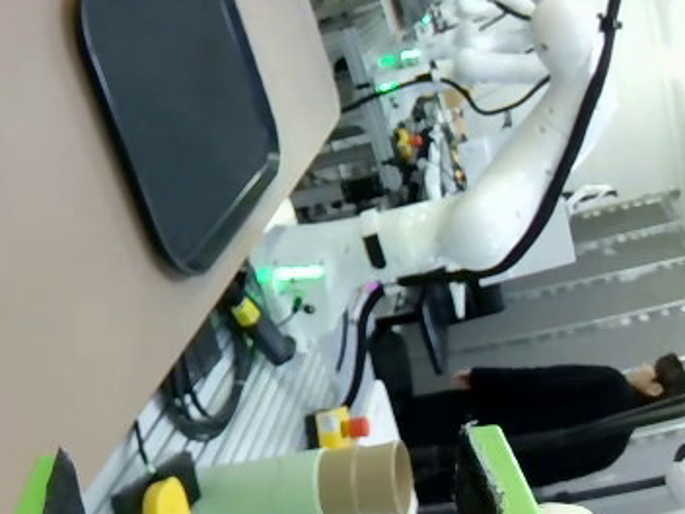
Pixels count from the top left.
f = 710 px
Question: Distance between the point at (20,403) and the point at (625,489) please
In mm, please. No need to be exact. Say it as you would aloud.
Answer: one thousand four hundred fifty-six millimetres

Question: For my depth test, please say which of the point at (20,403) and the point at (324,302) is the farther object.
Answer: the point at (324,302)

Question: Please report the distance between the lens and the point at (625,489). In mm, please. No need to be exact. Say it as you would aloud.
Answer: one thousand four hundred seventy-nine millimetres

